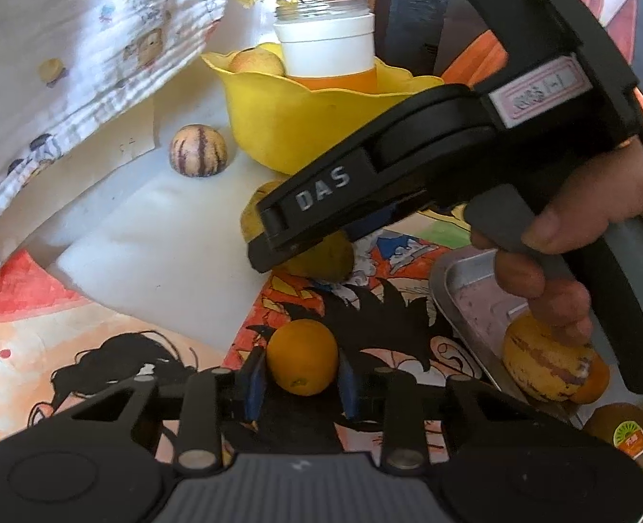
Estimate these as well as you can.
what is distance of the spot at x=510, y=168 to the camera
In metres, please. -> 0.116
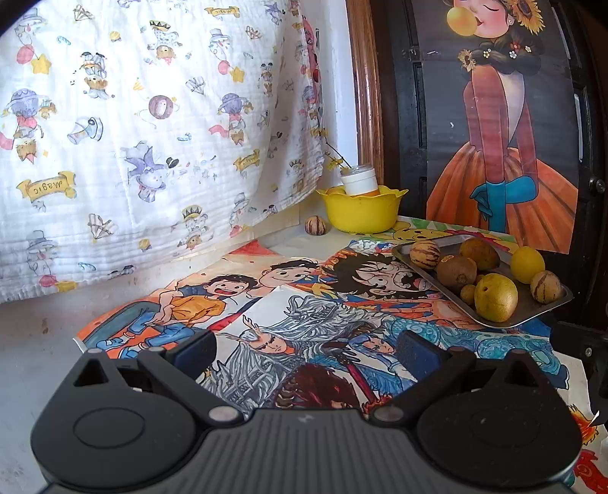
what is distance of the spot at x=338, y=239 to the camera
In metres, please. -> 0.630
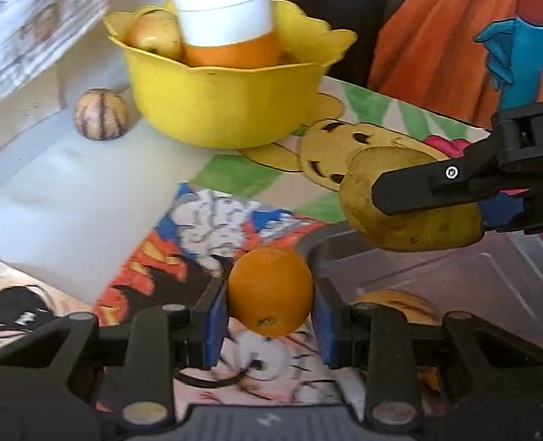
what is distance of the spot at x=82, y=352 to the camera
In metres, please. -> 0.080
